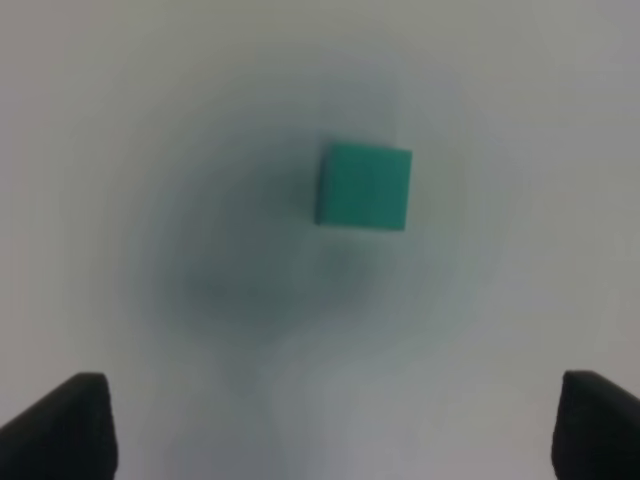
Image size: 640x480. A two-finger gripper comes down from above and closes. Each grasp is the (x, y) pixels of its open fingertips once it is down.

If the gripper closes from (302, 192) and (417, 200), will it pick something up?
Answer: Yes

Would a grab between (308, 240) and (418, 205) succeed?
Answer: Yes

